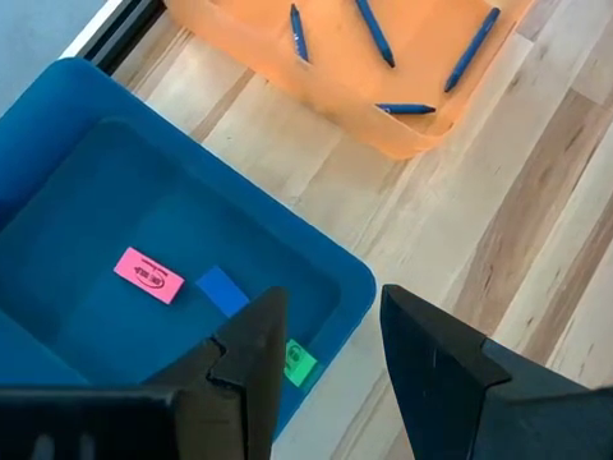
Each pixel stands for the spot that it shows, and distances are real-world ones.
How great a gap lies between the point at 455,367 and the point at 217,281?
0.823 feet

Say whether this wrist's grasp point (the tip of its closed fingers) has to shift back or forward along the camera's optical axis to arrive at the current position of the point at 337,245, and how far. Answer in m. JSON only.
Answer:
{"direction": "forward", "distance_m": 0.142}

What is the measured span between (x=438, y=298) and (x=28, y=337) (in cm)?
30.3

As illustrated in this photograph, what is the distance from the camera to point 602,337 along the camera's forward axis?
12.29 inches

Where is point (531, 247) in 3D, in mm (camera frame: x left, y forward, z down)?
(-176, 323, 13)

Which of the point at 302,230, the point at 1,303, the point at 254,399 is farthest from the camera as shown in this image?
the point at 1,303

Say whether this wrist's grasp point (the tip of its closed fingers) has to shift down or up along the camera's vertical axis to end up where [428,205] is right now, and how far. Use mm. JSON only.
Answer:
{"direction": "up", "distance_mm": 40}

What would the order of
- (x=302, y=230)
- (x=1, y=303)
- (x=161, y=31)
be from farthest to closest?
(x=161, y=31), (x=1, y=303), (x=302, y=230)

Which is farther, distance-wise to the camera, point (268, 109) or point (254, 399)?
point (268, 109)

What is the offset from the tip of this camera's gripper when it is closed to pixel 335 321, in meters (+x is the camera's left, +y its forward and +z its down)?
(-0.011, 0.188, 0.045)

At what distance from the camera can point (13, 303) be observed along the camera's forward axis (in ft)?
0.982

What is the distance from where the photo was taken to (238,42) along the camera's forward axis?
0.308 m

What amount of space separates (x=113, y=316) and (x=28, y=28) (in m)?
1.333

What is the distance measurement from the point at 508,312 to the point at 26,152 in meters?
0.368

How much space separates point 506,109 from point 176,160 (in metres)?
0.271

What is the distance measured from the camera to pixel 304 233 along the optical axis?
27.3 centimetres

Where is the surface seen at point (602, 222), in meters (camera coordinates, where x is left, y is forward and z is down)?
(-0.235, 0.328, -0.006)

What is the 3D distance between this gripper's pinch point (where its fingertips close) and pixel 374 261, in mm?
211

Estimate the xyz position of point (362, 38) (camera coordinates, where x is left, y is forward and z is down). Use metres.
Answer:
(-0.047, 0.348, -0.160)

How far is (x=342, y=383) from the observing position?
299mm

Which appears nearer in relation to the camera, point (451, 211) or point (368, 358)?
point (368, 358)

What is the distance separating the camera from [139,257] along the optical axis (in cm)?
30.0

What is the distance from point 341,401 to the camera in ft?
0.974

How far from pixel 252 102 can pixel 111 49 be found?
118 mm

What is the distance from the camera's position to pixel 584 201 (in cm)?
33.1

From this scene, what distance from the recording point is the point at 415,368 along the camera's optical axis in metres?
0.082
